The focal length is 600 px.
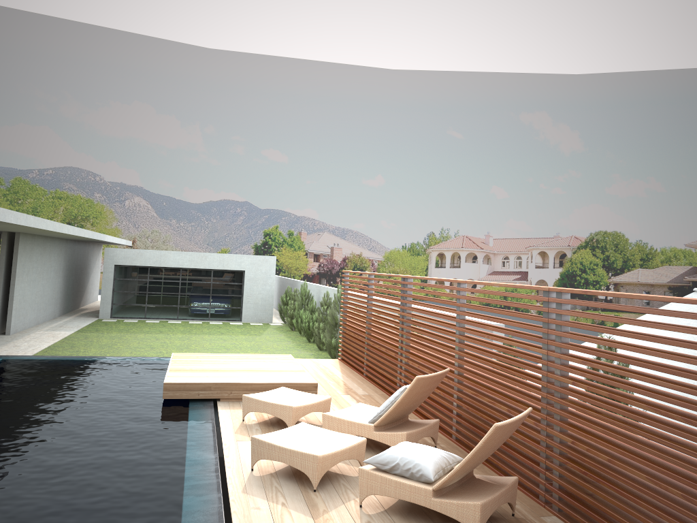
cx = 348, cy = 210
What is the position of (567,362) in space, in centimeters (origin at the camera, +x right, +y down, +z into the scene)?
(173, 120, 476)

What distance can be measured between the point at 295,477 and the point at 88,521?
169 cm

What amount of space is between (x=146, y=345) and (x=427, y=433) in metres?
12.6

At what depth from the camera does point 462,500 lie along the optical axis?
4.15 m

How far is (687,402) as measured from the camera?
3506mm

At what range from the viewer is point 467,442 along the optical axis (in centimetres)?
612

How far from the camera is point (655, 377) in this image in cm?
380

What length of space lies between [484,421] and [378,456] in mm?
1764

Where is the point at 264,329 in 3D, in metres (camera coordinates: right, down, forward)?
(-3.16, 4.44, 22.59)

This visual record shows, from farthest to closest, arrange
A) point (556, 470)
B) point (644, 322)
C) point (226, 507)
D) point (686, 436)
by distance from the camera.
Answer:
point (226, 507), point (556, 470), point (644, 322), point (686, 436)

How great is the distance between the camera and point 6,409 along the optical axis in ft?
22.8

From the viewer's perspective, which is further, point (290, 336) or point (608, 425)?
point (290, 336)

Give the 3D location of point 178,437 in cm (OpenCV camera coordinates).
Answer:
(-175, 233, 619)

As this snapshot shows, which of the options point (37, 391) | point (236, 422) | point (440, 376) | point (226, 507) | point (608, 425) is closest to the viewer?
point (608, 425)

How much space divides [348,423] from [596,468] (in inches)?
102

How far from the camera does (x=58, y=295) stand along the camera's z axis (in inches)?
909

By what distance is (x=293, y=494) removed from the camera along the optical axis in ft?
15.7

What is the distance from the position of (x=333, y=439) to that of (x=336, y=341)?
10070mm

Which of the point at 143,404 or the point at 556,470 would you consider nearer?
the point at 556,470

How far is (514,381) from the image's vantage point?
17.6ft

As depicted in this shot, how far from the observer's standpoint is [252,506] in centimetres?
451

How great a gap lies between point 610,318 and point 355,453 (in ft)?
8.21

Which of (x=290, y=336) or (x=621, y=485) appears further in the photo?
(x=290, y=336)
